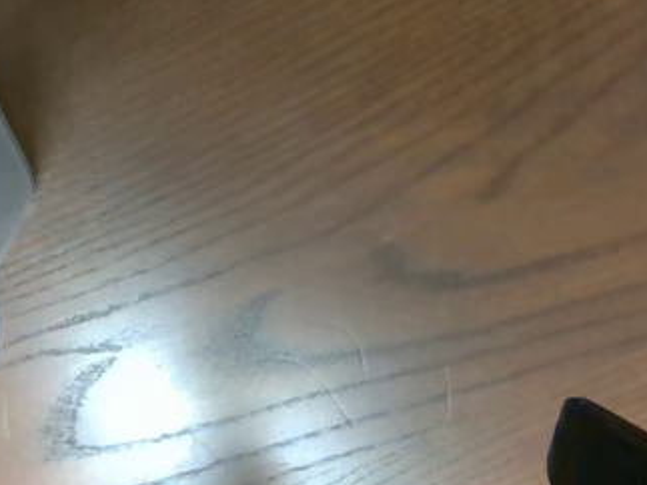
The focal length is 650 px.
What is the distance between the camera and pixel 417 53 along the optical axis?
0.27 metres

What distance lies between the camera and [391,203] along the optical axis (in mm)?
286

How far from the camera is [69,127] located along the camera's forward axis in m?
0.25

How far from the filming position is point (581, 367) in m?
0.33

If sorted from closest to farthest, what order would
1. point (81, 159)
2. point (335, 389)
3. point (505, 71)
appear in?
point (81, 159) < point (505, 71) < point (335, 389)

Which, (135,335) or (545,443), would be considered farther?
(545,443)

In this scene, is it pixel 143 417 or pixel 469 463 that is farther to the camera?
pixel 469 463

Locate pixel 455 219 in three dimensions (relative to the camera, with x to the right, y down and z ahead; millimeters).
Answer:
(56, -10, 293)

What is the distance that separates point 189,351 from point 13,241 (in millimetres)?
91

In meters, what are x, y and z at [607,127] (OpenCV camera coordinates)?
(0.119, -0.049, 0.293)

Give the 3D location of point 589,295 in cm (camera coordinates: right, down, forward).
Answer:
(11.9, 2.4, 31.6)

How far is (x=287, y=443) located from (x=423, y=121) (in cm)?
16.0

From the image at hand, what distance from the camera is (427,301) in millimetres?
302

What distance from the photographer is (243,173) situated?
0.886 ft

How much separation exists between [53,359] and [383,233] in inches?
6.17

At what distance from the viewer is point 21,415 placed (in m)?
0.28

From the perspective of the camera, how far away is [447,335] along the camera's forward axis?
0.31 metres

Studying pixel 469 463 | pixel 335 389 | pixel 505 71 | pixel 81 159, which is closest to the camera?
pixel 81 159

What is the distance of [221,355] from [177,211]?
70 millimetres

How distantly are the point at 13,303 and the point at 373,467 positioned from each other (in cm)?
18.6

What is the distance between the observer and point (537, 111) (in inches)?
11.23

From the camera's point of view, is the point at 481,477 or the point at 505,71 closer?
the point at 505,71

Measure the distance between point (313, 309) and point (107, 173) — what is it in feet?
0.35
